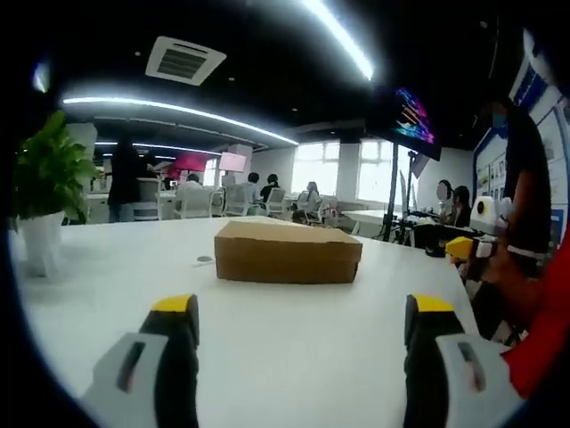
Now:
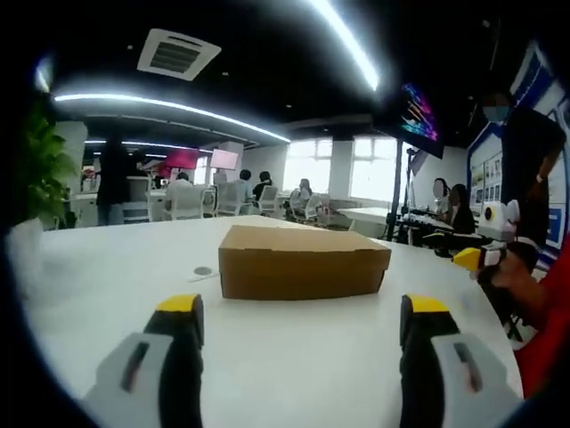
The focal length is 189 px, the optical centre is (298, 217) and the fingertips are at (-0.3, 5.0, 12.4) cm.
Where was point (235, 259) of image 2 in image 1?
[227, 247]
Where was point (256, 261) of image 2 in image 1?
[245, 249]
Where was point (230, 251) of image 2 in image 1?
[222, 240]
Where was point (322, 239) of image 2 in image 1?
[302, 232]
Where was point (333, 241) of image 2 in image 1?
[312, 234]
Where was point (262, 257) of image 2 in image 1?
[249, 245]
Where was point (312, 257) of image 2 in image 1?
[291, 246]
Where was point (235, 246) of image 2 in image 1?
[226, 235]
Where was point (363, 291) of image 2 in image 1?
[341, 280]
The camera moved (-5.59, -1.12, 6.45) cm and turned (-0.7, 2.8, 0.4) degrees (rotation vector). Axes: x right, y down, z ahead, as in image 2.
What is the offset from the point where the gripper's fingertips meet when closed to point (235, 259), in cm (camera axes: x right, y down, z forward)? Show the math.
Match in image 1: (227, 247)
Lens distortion: too large to triangulate
Depth ≈ 26.5 cm
Right of the camera ≈ -9.3 cm
Down from the camera ≈ 6.3 cm
From the fingertips = (right, down, depth) - fingertips = (-9.3, 6.3, 26.5) - (-0.3, 5.0, 12.4) = (-9.0, 1.3, 14.1) cm
Would the fingertips close on that exact spot? no
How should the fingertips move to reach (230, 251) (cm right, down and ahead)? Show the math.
Match in image 1: (222, 240)
Lens distortion: small
Corrected for the turn = (222, 240) rotated by (0.7, -2.8, -0.4) degrees = (211, 239)
Disparity in x = 211 - 230 = -19 px
Pixels from centre = 211 - 298 = -87 px
Depth = (focal length × move right - pixels from centre × move ahead) / disparity = (189 × (-5.59) - (-87) × 6.45) / (-19) = (-1056.51 - (-561.15)) / (-19) = -495.36 / (-19) = 26.1 cm
Right of the camera ≈ -10.0 cm
Down from the camera ≈ 5.1 cm
From the fingertips = (right, down, depth) - fingertips = (-10.0, 5.1, 26.1) - (-0.3, 5.0, 12.4) = (-9.7, 0.1, 13.7) cm
Would the fingertips close on that exact spot? no
